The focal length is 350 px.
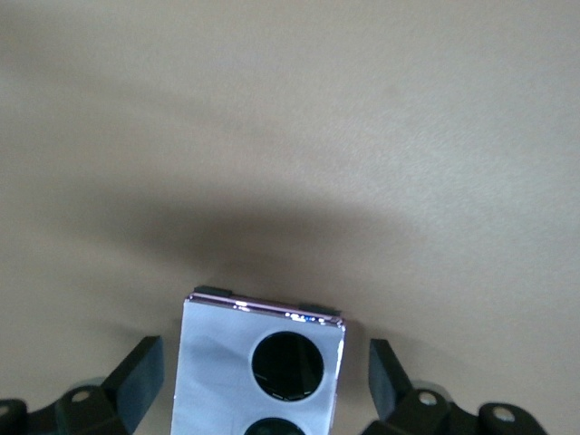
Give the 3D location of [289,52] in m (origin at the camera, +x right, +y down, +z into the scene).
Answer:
(-0.001, -0.079, 0.165)

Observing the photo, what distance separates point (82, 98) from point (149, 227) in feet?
0.245

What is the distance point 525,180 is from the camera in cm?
15.6

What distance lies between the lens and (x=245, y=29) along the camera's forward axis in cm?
16.7

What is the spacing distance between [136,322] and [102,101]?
11.4cm

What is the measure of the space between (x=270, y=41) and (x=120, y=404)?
6.34 inches

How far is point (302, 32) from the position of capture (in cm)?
16.4

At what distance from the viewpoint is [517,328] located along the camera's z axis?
0.160 m

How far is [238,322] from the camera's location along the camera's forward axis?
153 millimetres

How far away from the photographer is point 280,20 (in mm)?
165

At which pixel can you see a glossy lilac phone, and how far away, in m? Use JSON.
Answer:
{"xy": [261, 368], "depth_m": 0.153}

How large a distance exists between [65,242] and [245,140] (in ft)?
0.361

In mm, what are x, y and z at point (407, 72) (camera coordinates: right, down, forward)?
(53, -67, 160)

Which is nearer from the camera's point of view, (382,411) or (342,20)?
(382,411)

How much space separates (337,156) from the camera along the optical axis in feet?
0.542

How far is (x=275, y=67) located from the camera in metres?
0.166

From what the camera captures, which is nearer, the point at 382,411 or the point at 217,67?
the point at 382,411
